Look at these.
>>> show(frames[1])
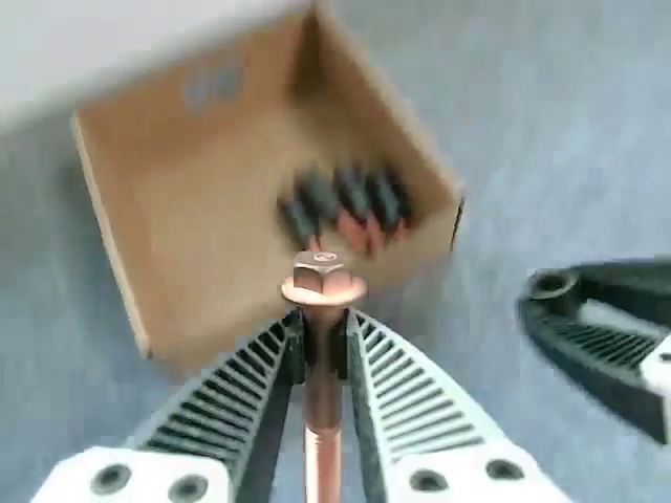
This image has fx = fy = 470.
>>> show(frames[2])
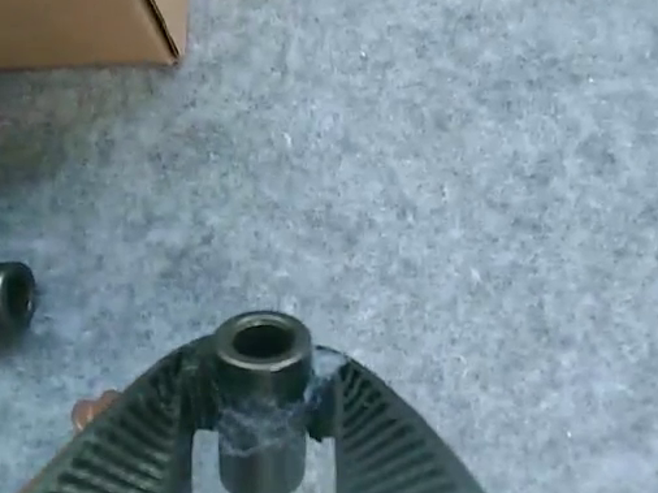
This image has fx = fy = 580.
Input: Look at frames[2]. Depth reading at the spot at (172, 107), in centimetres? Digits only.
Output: 17.3
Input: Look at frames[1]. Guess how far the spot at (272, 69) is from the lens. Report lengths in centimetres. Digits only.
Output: 35.9
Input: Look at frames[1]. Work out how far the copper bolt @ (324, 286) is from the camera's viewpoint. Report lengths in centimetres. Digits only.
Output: 12.2
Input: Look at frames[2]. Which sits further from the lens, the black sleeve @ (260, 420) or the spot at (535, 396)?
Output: spot at (535, 396)
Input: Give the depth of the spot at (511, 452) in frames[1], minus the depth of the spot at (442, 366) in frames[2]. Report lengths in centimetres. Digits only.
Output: -7.6
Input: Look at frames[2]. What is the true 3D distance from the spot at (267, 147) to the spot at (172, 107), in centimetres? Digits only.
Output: 3.1
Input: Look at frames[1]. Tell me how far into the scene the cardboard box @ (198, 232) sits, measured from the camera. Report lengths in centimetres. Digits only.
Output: 33.9
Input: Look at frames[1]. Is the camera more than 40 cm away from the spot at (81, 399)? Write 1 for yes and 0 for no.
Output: 0
